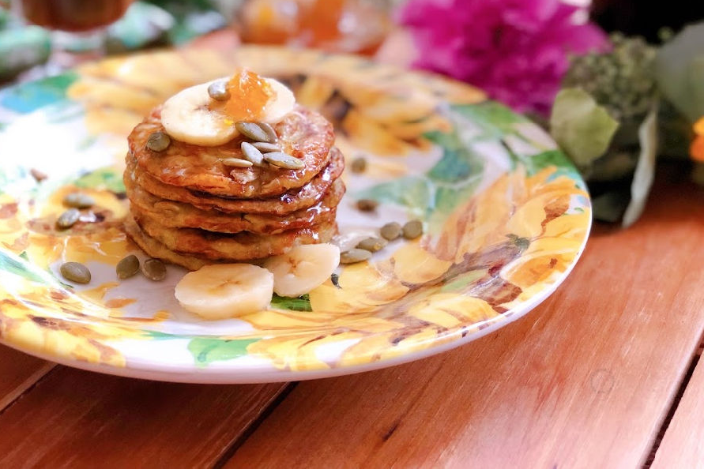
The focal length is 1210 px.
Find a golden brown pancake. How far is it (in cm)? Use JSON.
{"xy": [246, 204], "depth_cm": 44.2}
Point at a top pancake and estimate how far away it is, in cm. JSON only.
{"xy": [229, 179], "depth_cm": 43.7}
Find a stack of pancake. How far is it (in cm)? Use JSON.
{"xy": [231, 196], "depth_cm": 44.2}
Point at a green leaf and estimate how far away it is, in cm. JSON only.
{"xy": [642, 168], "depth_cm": 50.7}
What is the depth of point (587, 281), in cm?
47.5
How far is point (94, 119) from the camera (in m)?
0.55
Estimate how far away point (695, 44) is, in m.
0.52
